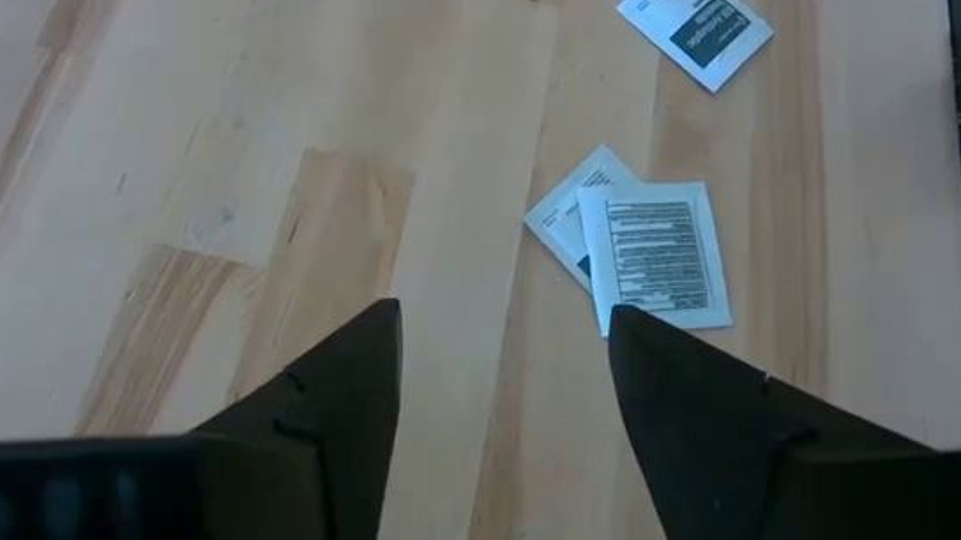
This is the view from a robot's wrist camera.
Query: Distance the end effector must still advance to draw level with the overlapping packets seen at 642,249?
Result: 10.4 centimeters
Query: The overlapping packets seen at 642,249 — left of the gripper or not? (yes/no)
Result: no
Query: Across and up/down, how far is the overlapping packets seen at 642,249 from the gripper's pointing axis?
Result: 5.8 centimeters to the right, 2.6 centimeters down
